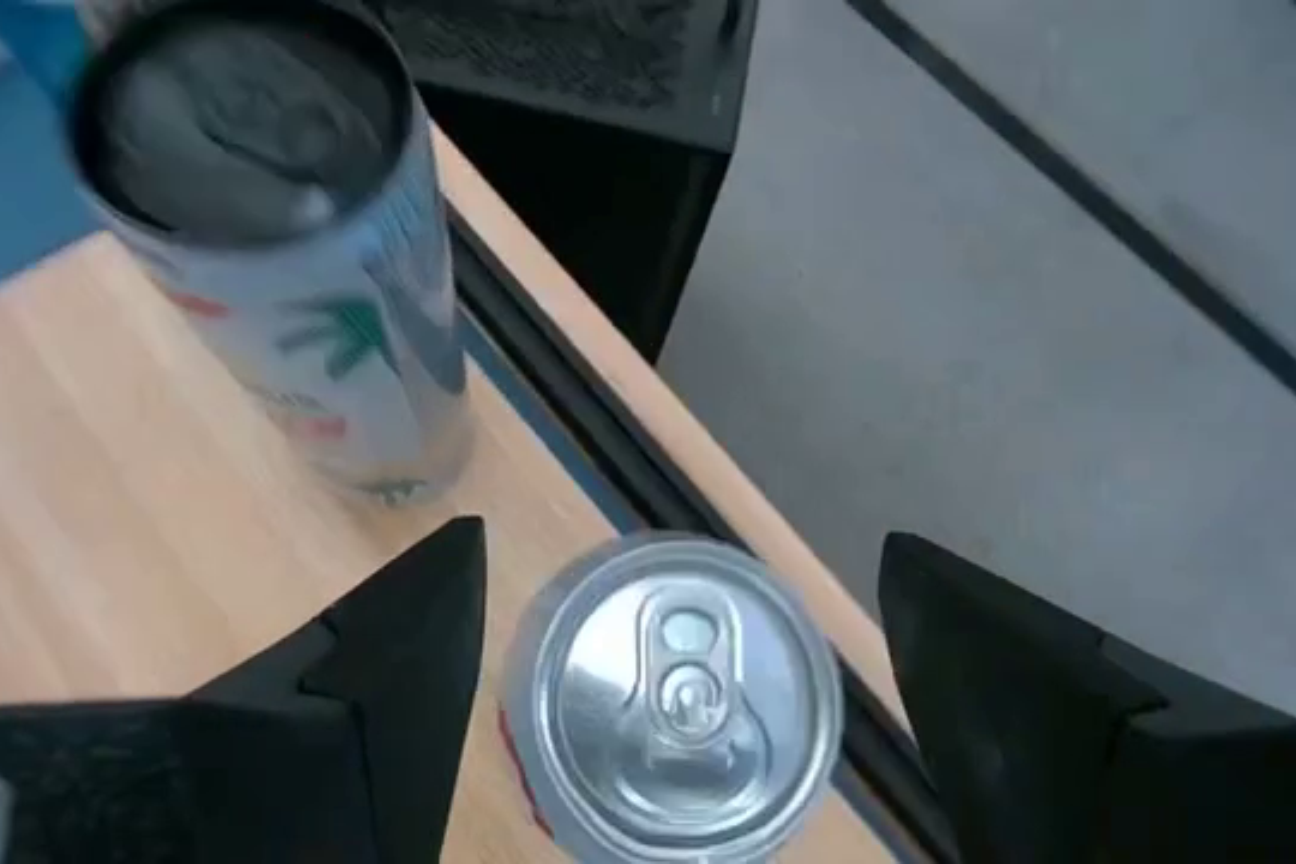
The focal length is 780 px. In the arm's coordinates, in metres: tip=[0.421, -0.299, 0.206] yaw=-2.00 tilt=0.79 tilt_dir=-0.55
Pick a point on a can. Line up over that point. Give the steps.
Can: at (673, 680)
Spot straight below the gripper: (662, 614)
Error right in the image ≈ 0.001 m
Error up in the image ≈ -0.010 m
Image right, in the arm's axes = (cos(yaw), sin(yaw)) = (cos(-2.00), sin(-2.00)) = (-0.416, -0.909)
Image up, in the arm's axes = (-sin(yaw), cos(yaw)) = (0.909, -0.416)
Move = error right * image right + error up * image up = 0.001 * (-0.416, -0.909) + (-0.010) * (0.909, -0.416) = (-0.010, 0.003) m
New position = tip + move = (0.421, -0.299) + (-0.010, 0.003) = (0.411, -0.296) m
Length of the move = sqrt((-0.010)^2 + 0.003^2) = 0.010 m
Lined up to begin with (within 0.02 m)? 0.010 < 0.02, so yes
